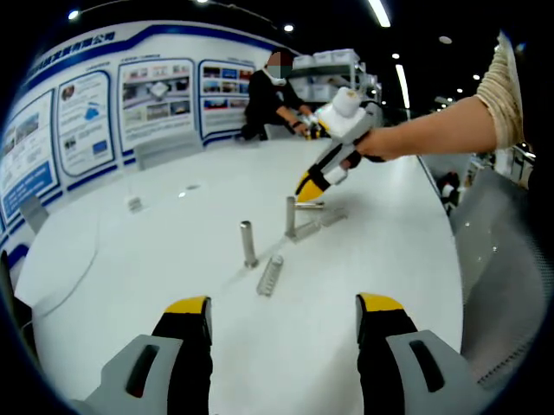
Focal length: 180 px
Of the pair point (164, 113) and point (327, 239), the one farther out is point (164, 113).
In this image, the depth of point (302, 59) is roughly 199.6 centimeters.
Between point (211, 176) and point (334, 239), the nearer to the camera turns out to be point (334, 239).
